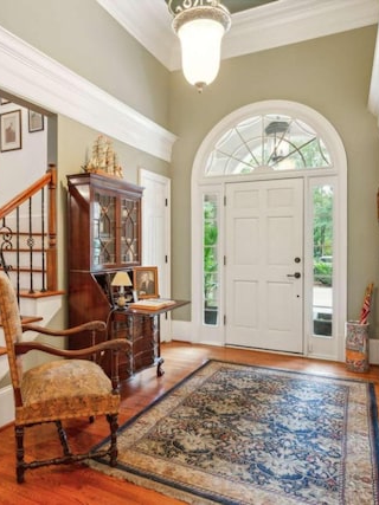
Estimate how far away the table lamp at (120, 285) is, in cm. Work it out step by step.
Edges: (115, 273), (125, 304)
Actual span ≈ 29.8 cm
Span in the image = √((125 − 115)² + (304 − 273)²) = 33 px
Focal length ≈ 380 px
Distance from the camera = focal length × actual span / span in the image = 380 × 29.8 / 33 = 343.2 cm
